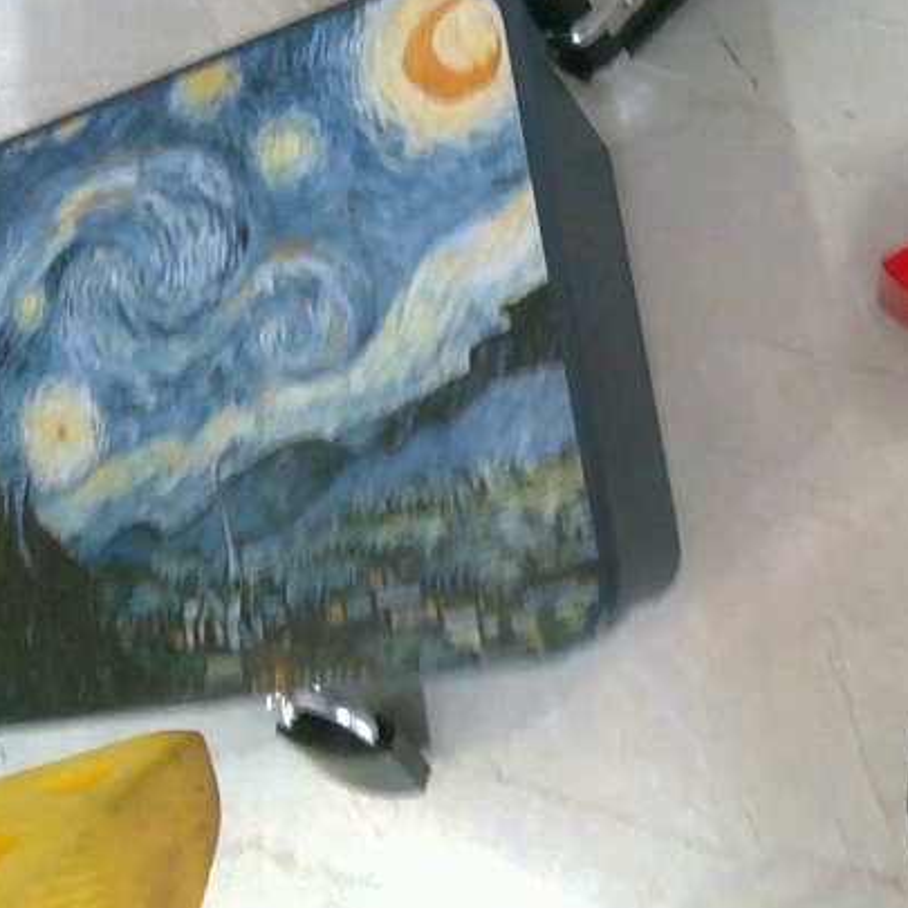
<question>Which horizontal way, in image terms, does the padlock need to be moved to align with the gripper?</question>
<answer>Right.</answer>
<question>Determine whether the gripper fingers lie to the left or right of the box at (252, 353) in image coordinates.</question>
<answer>Right.</answer>
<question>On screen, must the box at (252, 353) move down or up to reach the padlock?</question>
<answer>Down.</answer>
